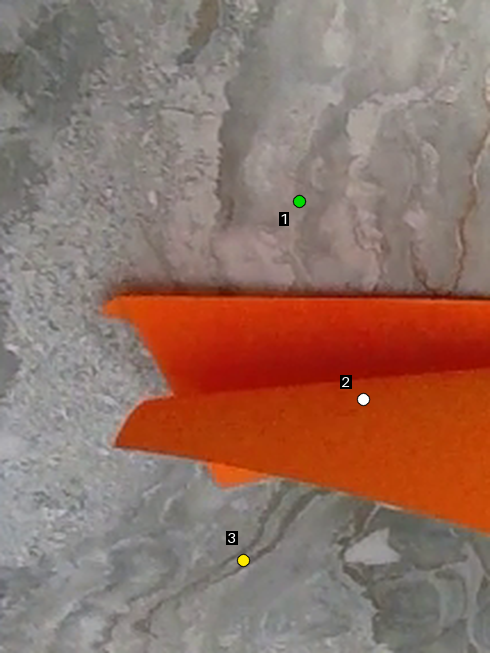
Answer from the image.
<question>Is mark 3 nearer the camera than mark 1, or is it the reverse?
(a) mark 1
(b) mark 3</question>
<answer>a</answer>
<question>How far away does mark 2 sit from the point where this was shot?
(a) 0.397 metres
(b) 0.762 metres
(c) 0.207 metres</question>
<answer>c</answer>
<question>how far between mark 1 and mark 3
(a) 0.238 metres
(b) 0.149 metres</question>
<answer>b</answer>
